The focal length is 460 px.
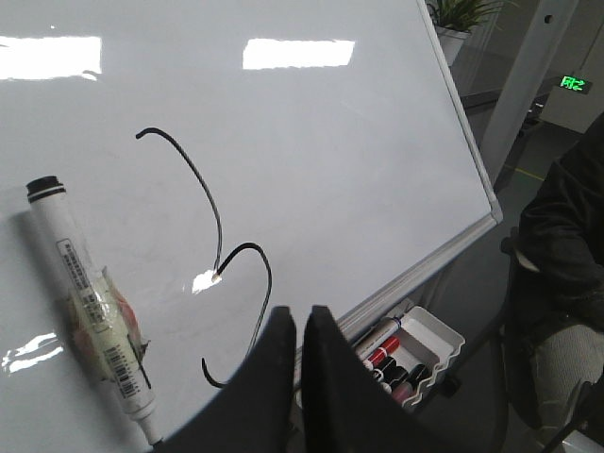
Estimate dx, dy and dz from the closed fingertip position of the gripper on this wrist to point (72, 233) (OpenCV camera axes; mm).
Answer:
(-103, -22, 94)

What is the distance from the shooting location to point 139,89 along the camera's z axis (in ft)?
0.922

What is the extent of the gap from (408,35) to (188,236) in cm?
40.5

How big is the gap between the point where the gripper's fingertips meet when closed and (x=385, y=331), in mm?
492

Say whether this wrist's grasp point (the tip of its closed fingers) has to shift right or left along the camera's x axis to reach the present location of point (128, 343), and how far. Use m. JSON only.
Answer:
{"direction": "left", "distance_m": 0.080}

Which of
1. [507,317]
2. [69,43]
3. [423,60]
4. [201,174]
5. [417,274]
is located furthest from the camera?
[507,317]

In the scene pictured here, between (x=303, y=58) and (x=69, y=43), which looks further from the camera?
(x=303, y=58)

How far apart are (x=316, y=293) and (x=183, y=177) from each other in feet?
0.438

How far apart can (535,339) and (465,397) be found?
2.141ft

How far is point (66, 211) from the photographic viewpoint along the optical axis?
21.1cm

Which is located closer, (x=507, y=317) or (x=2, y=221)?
(x=2, y=221)

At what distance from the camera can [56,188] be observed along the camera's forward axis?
0.684 feet

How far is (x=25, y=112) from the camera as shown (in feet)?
0.764

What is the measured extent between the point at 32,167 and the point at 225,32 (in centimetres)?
17.3

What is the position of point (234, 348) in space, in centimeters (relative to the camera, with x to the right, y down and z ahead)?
(-4.2, 8.7, 28.8)

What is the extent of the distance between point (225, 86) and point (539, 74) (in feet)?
1.455

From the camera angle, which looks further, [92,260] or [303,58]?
[303,58]

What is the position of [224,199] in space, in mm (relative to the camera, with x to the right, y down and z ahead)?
(-52, -5, 308)

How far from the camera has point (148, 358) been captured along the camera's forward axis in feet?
0.812

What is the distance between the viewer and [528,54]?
0.589 meters

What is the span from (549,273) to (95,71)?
0.951 metres

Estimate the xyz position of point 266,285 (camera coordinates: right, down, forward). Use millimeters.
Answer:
(-25, 53, 317)

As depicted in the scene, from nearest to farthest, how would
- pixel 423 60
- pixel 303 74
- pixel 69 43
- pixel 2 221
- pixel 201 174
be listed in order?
pixel 2 221
pixel 69 43
pixel 201 174
pixel 303 74
pixel 423 60

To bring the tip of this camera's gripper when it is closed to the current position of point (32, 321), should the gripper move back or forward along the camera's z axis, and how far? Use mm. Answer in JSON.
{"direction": "forward", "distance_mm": 94}

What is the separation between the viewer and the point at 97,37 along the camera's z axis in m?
0.269

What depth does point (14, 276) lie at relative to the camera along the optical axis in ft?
0.691

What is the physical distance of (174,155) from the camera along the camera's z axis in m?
0.288
